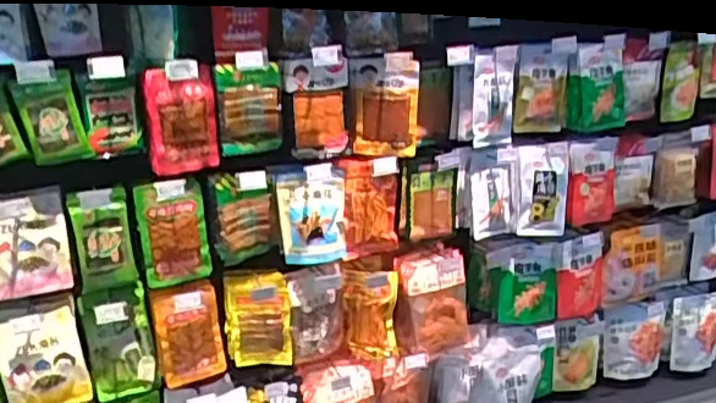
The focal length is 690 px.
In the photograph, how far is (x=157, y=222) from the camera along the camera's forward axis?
1.80 m

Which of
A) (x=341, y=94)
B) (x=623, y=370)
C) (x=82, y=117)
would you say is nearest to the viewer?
(x=82, y=117)

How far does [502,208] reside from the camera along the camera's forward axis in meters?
2.18

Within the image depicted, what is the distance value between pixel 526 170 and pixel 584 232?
0.32m

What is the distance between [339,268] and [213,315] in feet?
1.26

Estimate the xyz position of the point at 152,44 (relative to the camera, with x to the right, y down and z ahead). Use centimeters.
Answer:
(-51.3, -39.1, 171.3)

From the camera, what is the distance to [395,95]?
2.00 metres

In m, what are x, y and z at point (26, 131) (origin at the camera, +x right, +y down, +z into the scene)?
(-0.800, -0.169, 1.657)

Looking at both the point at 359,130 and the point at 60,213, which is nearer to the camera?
the point at 60,213

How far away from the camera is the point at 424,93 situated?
7.421 feet

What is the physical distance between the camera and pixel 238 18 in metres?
1.67

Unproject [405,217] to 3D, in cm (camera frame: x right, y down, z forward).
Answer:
(14.7, 5.1, 214.4)

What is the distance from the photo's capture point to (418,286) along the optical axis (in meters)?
2.13

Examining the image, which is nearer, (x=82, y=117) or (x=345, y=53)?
(x=82, y=117)

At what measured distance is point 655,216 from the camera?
2.27 metres

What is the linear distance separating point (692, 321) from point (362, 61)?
1486 millimetres

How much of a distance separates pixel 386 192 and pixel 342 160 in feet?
0.57

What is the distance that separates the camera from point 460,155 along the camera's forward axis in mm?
2035

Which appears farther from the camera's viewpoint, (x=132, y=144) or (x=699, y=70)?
(x=699, y=70)

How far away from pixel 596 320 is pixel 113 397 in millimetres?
1554

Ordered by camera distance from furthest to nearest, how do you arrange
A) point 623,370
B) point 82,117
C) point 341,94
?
point 623,370 → point 341,94 → point 82,117

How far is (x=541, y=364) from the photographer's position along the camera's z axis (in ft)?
7.49

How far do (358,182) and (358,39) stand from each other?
1.351ft
